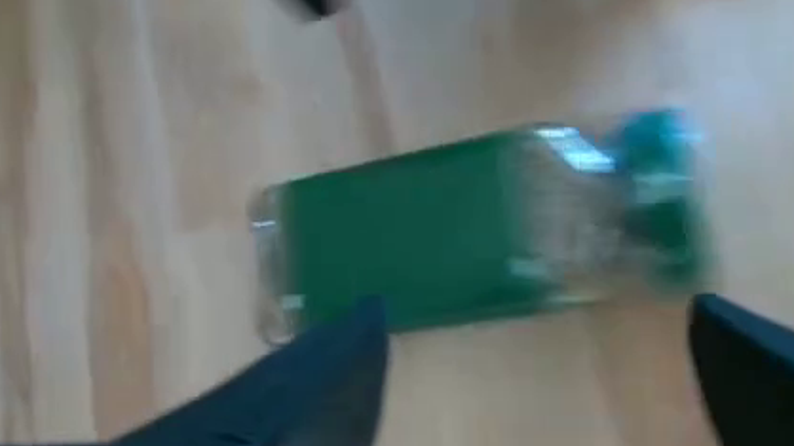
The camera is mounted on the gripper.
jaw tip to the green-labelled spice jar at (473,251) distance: 37 mm.
